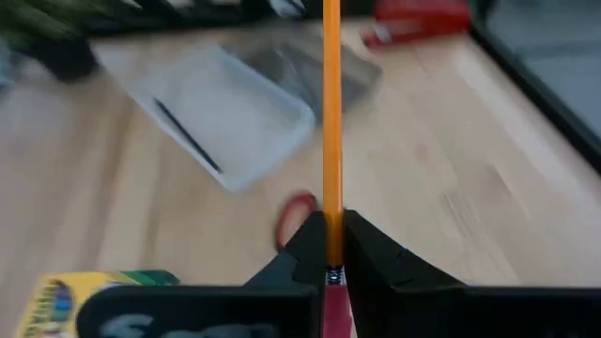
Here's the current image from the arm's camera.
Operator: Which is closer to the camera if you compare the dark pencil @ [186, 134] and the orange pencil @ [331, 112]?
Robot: the orange pencil
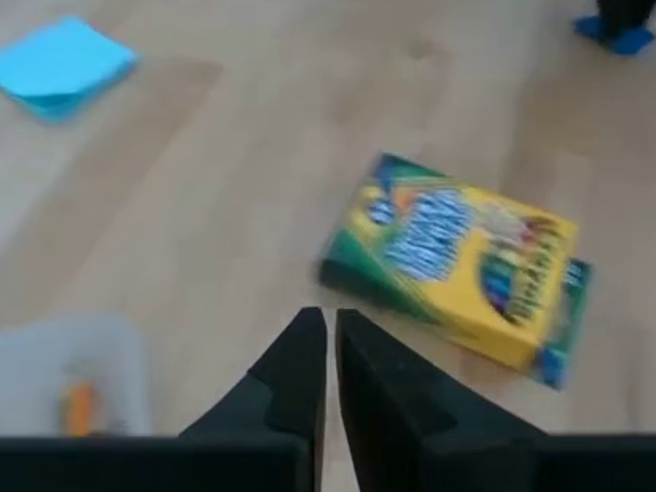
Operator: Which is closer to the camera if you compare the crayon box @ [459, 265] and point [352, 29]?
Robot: the crayon box @ [459, 265]
